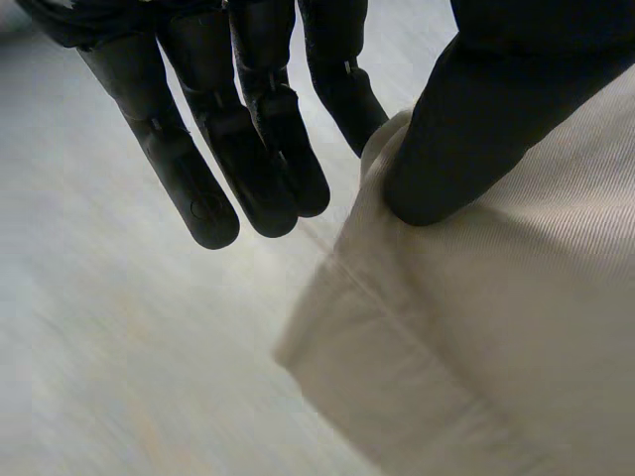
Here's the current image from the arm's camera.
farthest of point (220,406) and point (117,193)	Point (117,193)
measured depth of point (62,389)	0.534 m
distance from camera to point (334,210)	0.657 m
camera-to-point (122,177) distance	0.753 m
